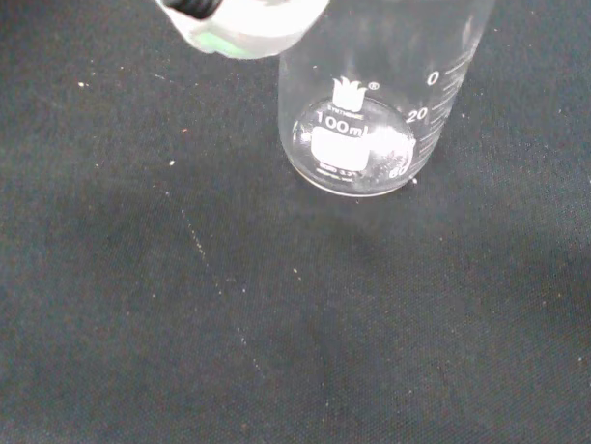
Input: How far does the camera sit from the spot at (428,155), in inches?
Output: About 7 in.
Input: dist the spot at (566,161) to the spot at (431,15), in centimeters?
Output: 10 cm or so.
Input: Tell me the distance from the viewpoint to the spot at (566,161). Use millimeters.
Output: About 194 mm.
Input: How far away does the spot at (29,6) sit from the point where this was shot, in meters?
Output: It's about 0.21 m away.
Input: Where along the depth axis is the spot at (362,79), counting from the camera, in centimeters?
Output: Roughly 14 cm.
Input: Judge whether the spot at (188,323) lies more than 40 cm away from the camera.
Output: no
